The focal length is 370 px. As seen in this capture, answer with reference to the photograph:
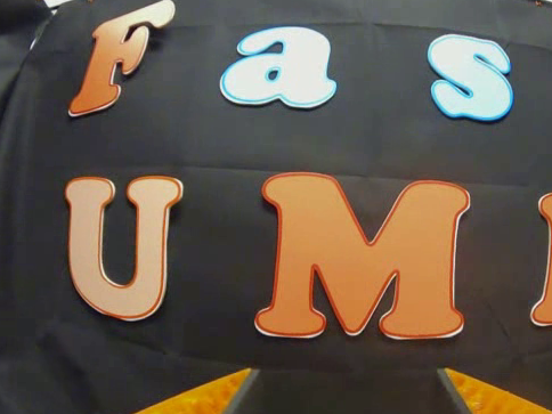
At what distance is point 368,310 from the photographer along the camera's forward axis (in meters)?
0.580

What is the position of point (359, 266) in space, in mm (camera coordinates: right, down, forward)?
(139, 114, 594)

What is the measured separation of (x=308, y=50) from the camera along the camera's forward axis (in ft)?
2.276

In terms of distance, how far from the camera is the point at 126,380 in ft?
2.083

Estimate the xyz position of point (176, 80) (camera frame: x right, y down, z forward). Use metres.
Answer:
(-0.223, -0.301, 0.721)

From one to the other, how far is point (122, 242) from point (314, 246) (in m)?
0.373

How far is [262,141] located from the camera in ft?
2.176

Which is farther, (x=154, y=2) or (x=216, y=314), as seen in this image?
(x=154, y=2)

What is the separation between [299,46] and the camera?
0.699 metres

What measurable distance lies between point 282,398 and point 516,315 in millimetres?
480

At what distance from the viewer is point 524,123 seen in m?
0.611

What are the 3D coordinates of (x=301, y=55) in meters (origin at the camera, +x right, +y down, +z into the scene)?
(0.041, -0.354, 0.693)

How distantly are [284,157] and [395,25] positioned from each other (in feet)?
1.405

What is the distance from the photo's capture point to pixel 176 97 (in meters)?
0.712

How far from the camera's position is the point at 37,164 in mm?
740

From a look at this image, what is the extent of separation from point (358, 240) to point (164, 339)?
1.371 feet

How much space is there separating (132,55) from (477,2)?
0.855 metres

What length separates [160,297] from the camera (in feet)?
2.105

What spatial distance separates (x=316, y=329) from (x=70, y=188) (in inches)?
23.67

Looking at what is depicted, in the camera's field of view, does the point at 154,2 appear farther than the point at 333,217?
Yes
